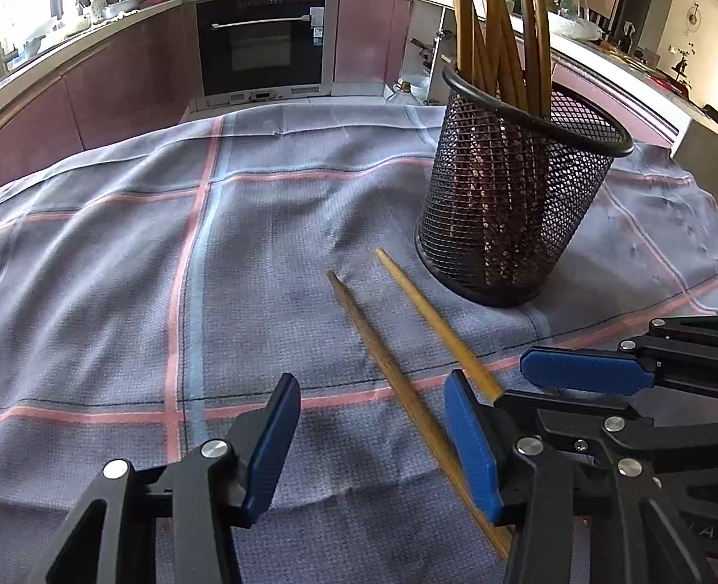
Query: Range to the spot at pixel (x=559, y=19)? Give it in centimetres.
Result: 63.5 cm.
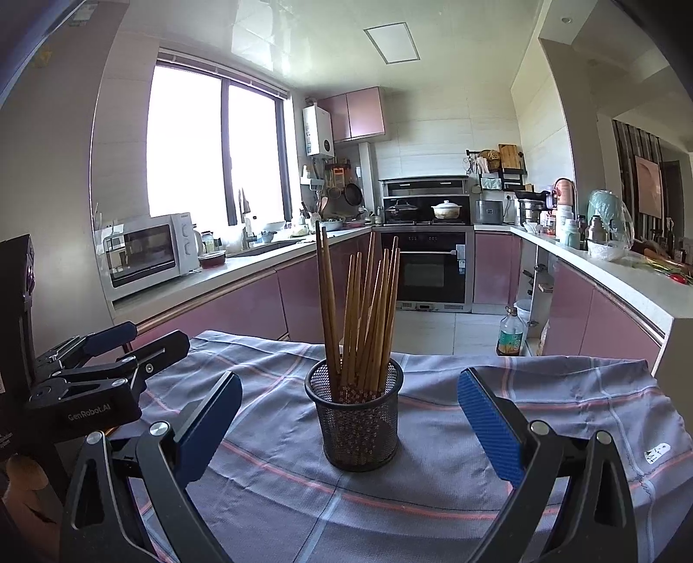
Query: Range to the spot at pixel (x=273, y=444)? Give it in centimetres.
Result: 26.6 cm.
